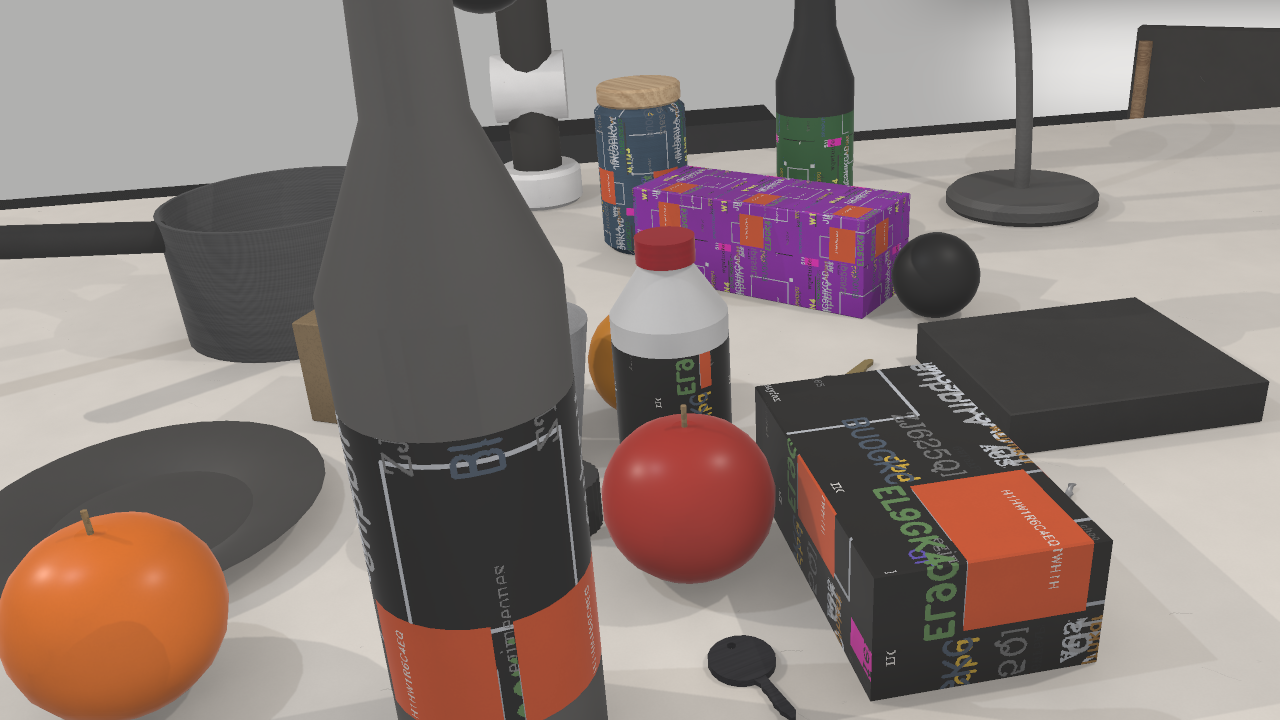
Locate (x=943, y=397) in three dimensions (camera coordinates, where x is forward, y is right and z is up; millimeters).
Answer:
(516, 144, -18)

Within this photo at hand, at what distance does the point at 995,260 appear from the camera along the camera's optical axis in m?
0.845

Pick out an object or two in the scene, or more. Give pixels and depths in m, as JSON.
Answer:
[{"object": "ball", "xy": [936, 275], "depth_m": 0.715}, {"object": "key", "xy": [748, 668], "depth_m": 0.435}]

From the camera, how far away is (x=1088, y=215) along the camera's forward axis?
92.9cm

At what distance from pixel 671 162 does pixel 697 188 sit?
0.217ft

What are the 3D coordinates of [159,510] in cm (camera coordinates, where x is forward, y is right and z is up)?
(57.5, -25.4, -7.9)

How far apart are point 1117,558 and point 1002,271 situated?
372mm

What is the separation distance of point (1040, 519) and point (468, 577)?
22.4 cm

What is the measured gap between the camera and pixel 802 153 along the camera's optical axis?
834mm

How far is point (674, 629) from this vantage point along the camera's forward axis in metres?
0.465

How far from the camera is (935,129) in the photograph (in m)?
5.135

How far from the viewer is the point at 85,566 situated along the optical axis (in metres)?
0.404

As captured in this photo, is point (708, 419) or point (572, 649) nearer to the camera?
point (572, 649)

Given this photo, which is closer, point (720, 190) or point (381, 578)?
point (381, 578)

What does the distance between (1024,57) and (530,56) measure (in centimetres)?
43.2

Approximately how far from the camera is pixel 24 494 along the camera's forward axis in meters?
0.582

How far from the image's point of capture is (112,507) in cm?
58.1

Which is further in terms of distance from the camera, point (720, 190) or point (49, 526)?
point (720, 190)
